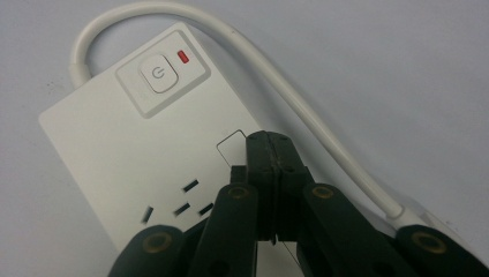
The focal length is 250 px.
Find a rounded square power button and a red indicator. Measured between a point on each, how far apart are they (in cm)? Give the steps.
Rounded square power button: pixel (160, 75), depth ≈ 11.7 cm
Red indicator: pixel (183, 58), depth ≈ 11.8 cm
Offset in the image plane ≈ 1.3 cm
Depth offset = 11.8 − 11.7 = 0.1 cm
Distance = √(offset in the image plane² + depth offset²) = √(1.3² + 0.1²) = 1.3 cm
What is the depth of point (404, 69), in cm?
14.4
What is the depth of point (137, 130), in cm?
11.7
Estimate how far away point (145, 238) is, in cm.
5.8
